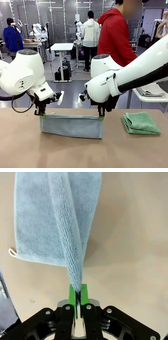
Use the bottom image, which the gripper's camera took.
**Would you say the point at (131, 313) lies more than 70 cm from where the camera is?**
No

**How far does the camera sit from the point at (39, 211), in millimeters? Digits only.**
253

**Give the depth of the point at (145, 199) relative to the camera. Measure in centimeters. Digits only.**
21.0

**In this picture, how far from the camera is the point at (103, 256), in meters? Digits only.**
0.272

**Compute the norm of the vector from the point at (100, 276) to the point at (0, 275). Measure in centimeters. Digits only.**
189.9

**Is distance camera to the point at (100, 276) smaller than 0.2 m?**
No

